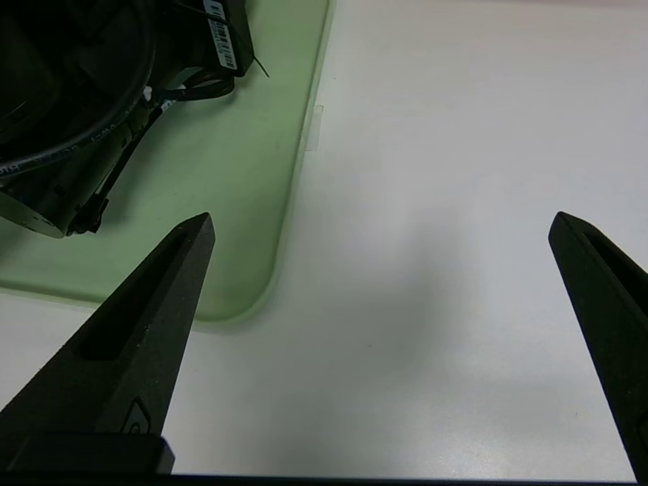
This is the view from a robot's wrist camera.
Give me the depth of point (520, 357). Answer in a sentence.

The photo places point (520, 357) at a depth of 21.6 centimeters.

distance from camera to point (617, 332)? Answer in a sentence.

In camera coordinates, point (617, 332) has a depth of 8.8 centimeters.

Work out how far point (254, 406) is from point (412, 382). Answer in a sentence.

Measured point to point, point (254, 406) and point (412, 382) are 8.1 centimeters apart.

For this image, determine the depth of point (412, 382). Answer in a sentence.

The depth of point (412, 382) is 21.8 centimeters.

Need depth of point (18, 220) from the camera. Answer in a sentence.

In camera coordinates, point (18, 220) has a depth of 20.5 centimeters.

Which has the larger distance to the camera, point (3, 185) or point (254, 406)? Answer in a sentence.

Of the two, point (3, 185) and point (254, 406), the farther is point (254, 406).

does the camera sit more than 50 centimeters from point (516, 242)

no

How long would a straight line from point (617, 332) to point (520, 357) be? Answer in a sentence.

distance from point (617, 332) to point (520, 357) is roughly 13.9 centimeters

